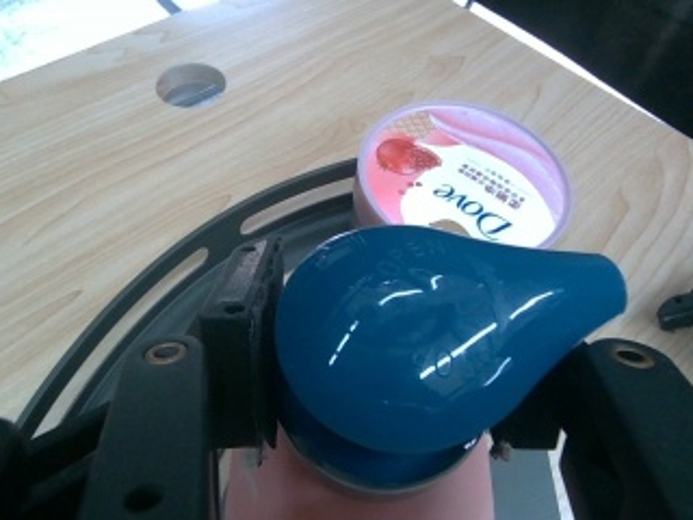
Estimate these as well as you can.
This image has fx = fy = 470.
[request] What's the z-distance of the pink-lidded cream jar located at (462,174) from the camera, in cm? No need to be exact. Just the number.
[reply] 21
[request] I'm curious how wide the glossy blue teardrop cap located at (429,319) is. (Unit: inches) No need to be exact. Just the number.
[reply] 2
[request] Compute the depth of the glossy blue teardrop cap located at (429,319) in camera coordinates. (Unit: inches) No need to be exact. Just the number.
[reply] 3
